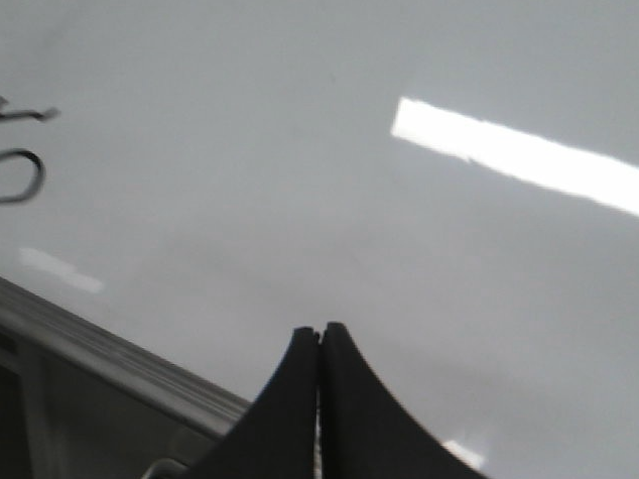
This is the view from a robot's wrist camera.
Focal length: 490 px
Estimate how far from the lens point (568, 356) is. Roughly is fine.
Approximately 0.21 meters

I'd like the distance from the camera to point (493, 335). Roughly is fine.
Approximately 0.22 meters

Quick one: depth of point (132, 45)? Roughly is fine.
Approximately 0.28 meters

Estimate the distance that separates point (132, 45) and point (252, 329). Roughly is fine.
Approximately 0.17 meters

Checking: how far is point (441, 464) from my camera right now? Roughly is fine.
Approximately 0.06 meters

